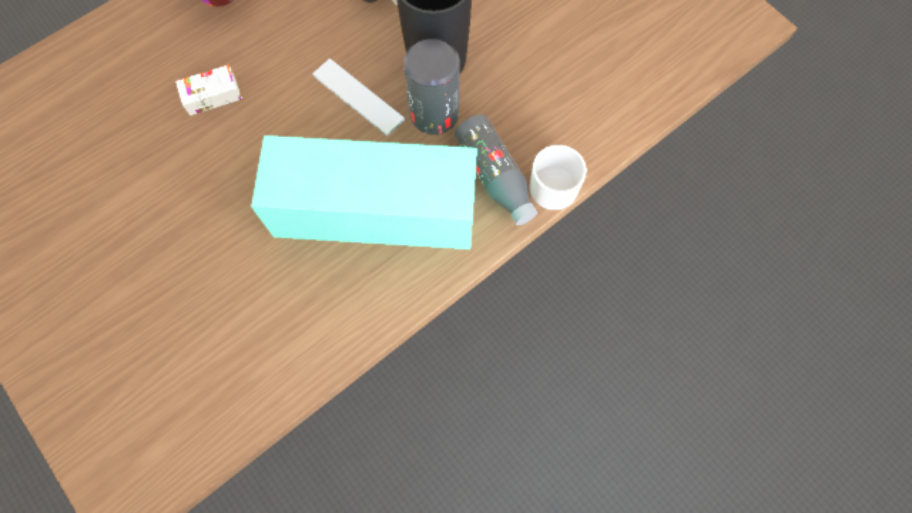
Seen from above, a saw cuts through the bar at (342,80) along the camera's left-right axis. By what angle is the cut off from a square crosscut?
49°.
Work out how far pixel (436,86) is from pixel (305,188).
193 mm.
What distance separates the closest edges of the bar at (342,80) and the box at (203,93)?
102 mm.
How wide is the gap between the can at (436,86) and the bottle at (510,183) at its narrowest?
19 mm.
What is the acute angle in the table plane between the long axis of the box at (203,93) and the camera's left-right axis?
21°.
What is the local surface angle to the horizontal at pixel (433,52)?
0°.
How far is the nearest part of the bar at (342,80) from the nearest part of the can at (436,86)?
8 mm.
